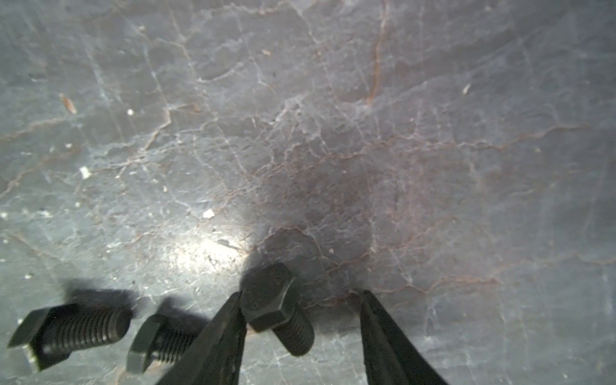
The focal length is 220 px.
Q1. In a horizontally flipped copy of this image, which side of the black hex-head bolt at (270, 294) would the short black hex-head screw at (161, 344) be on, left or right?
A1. Right.

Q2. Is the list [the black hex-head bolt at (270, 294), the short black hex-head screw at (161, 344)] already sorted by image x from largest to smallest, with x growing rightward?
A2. Yes.

